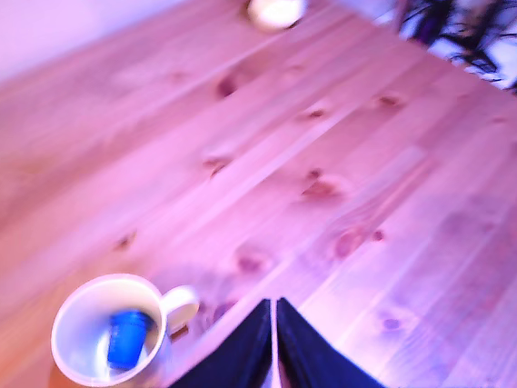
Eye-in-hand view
what depth is the white ceramic mug at
[1] 70.2 centimetres
[2] 32.5 centimetres
2
Looking at the picture, what's the actual width of the blue capsule?
[1] 3.0 centimetres
[2] 5.5 centimetres
[3] 9.9 centimetres
1
Calculate the distance from the white ceramic mug @ (76, 313) to the blue capsule @ (128, 338).
[1] 4.8 centimetres
[2] 7.1 centimetres
1
